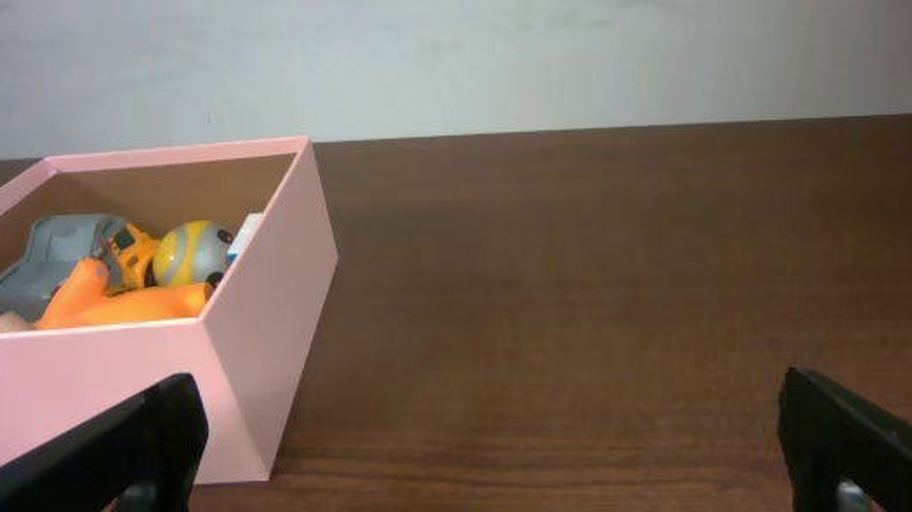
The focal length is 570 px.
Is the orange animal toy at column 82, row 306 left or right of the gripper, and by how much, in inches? 8.0 left
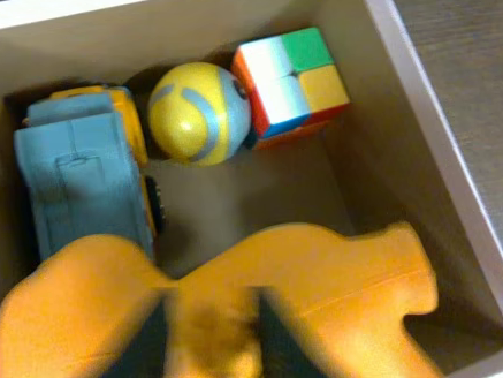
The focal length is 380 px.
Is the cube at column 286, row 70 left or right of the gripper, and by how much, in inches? 1.5 right
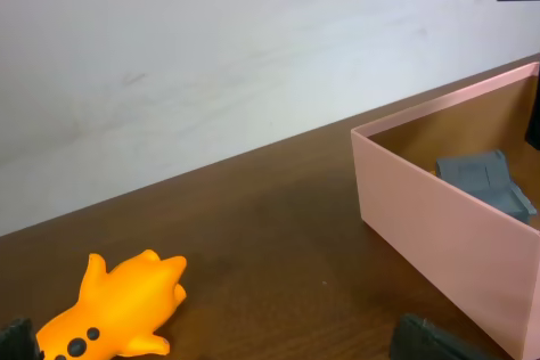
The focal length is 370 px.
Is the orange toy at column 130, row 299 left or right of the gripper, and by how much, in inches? 2.9 left
